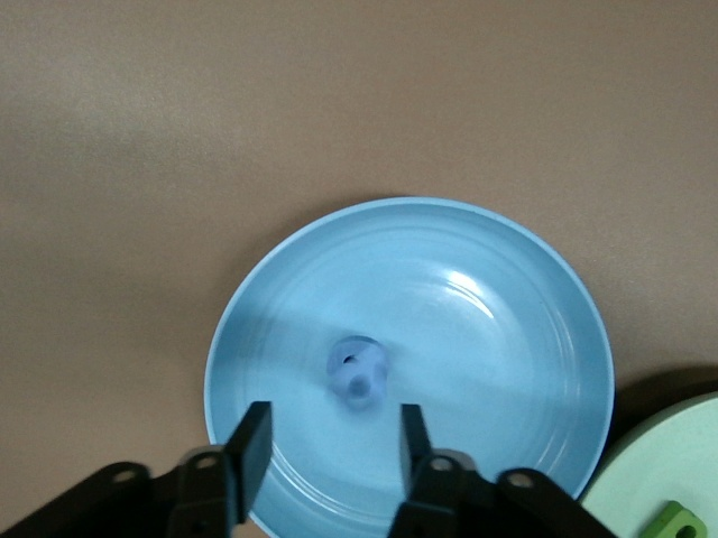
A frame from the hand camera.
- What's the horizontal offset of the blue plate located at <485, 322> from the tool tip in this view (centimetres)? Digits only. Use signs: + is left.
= -7.3
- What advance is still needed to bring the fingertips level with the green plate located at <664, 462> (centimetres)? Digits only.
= 6.8
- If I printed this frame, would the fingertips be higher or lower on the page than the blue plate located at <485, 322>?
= lower
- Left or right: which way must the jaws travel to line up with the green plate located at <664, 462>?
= right
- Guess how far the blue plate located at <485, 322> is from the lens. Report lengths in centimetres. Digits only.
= 22.4
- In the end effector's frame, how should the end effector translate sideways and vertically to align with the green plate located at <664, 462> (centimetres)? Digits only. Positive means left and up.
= -17.6, -4.7
